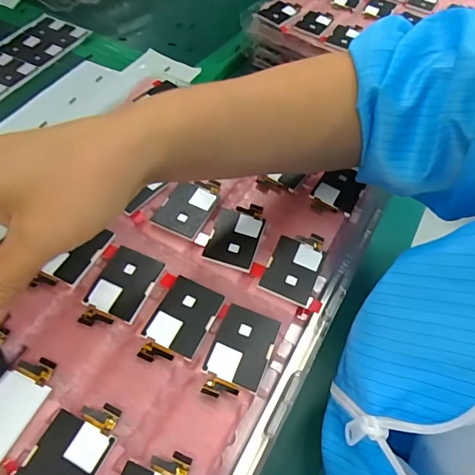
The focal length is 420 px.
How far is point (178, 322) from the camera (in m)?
0.256
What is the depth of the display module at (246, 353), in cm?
25.1
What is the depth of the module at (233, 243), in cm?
30.2
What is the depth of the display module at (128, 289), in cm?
26.7
